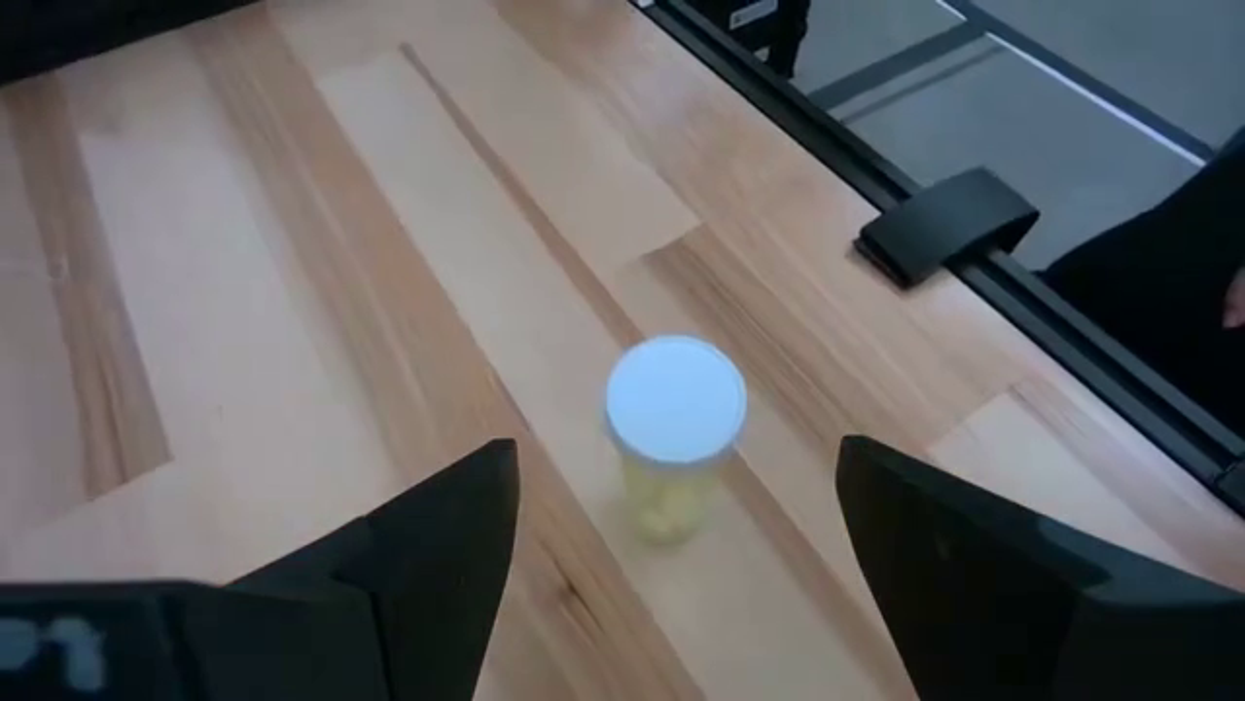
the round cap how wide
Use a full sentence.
The span of the round cap from edge to edge is 2.5 cm.

